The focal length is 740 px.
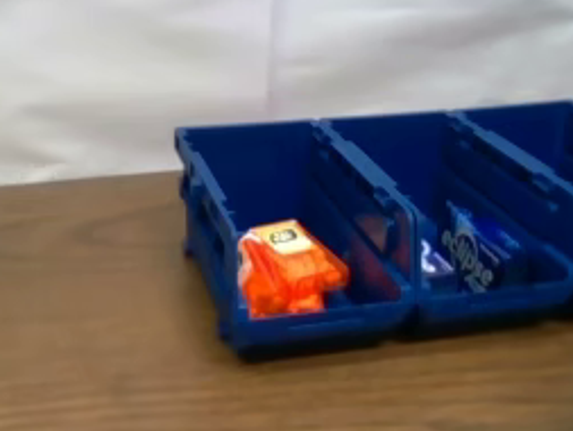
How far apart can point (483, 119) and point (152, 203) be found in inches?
9.83

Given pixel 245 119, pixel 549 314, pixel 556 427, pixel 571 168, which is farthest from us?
pixel 245 119

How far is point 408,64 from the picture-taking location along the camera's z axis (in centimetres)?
64.3

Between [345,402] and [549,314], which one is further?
[549,314]

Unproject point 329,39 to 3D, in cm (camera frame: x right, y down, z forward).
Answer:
(3.2, -13.9, 61.0)

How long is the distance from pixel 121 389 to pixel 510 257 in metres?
0.238

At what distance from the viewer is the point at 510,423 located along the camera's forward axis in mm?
373

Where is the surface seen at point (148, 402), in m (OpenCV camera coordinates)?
(-0.071, 0.095, 0.364)

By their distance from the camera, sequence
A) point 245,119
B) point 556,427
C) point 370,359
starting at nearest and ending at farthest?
point 556,427, point 370,359, point 245,119

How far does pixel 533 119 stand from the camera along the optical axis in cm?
55.6

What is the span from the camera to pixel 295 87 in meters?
0.619

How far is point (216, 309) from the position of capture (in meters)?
0.444

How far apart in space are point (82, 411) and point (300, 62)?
35.7cm

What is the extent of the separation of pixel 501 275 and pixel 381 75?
0.250m

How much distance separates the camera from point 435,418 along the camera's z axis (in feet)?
1.213

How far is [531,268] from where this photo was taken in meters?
0.457

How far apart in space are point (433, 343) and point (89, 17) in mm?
336

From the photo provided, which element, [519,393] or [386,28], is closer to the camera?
[519,393]

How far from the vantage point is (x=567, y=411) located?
383mm

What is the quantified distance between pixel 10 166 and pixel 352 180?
0.288 m

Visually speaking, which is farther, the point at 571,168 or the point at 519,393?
the point at 571,168

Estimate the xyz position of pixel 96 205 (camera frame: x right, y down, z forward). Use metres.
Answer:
(-0.149, -0.008, 0.561)

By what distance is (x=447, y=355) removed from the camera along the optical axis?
0.419 meters
